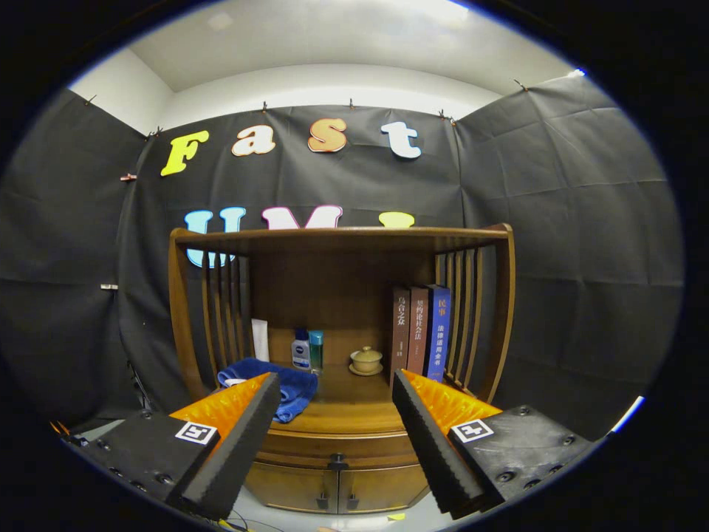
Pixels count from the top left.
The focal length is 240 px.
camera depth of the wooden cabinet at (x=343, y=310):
66.5 centimetres
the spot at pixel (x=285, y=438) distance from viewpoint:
29.7 centimetres
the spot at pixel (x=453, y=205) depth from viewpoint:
115.0 centimetres
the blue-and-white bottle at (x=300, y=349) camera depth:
60.1 centimetres
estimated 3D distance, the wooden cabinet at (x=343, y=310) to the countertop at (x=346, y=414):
33.6 centimetres
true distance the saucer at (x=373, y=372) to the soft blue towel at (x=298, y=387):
22.2 centimetres
